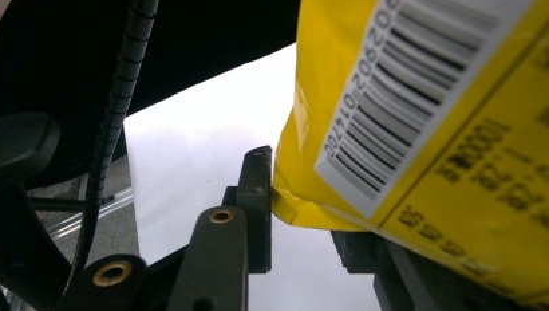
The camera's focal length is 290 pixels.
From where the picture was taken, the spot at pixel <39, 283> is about 26 centimeters away.
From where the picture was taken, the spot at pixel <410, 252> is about 6 centimeters away.
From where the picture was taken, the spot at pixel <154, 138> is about 34 centimeters away.
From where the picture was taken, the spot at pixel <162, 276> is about 7 centimeters away.
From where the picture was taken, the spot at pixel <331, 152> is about 6 centimeters away.
